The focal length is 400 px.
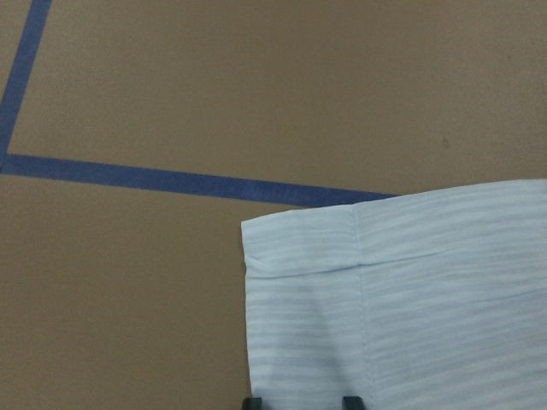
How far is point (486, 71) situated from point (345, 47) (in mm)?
69

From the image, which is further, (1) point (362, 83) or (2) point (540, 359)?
(1) point (362, 83)

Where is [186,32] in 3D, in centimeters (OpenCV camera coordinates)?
(-4.3, -8.8, 19.8)

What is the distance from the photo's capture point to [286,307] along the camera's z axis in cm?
16.4

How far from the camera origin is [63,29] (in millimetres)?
198

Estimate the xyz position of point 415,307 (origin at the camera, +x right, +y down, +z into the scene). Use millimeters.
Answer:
(58, 41, 163)

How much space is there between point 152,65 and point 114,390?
0.480 ft

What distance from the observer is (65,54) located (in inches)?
7.67

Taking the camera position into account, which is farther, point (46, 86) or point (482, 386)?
point (46, 86)

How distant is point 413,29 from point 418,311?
0.14 meters

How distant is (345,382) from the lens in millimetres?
156

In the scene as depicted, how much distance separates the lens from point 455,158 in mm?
181

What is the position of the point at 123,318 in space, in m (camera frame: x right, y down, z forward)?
(-0.062, 0.046, 0.163)

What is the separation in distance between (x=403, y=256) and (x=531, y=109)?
97mm

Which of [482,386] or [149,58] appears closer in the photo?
[482,386]

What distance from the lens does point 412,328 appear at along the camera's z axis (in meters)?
0.16

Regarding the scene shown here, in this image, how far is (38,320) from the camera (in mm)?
163

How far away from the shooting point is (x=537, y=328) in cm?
16.1

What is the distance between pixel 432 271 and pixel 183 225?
108 millimetres

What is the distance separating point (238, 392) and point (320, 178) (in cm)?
9.6

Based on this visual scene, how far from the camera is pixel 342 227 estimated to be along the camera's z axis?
173mm
